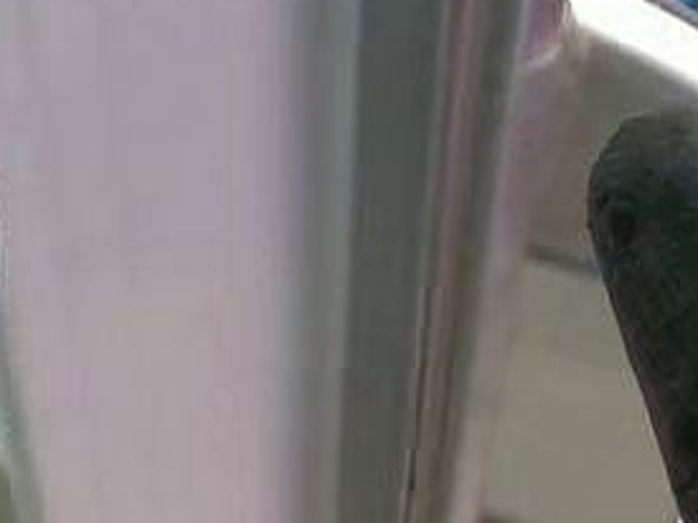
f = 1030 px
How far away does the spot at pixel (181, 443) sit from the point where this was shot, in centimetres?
around 20.4 centimetres
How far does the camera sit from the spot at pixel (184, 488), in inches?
around 8.4 inches
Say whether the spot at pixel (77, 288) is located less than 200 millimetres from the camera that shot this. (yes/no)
yes
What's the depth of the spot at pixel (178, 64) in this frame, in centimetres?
around 15.8 centimetres
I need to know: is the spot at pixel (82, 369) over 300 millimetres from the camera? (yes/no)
no
